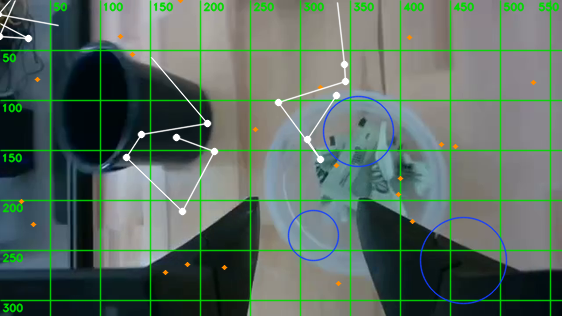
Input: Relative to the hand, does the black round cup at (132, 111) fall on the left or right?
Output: Left
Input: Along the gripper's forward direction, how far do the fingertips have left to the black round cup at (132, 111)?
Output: About 3.9 inches
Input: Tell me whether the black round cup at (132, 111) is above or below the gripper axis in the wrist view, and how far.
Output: Up by 0.8 inches
